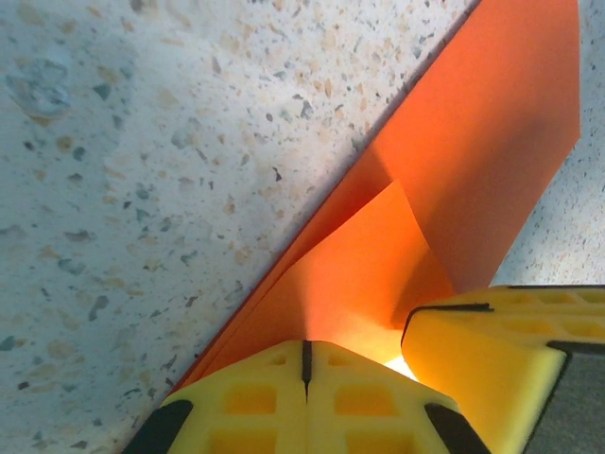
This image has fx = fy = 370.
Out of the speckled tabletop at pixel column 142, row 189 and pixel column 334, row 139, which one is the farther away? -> pixel column 334, row 139
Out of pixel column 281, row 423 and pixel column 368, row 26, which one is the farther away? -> pixel column 368, row 26
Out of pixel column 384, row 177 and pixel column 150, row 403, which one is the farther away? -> pixel column 384, row 177
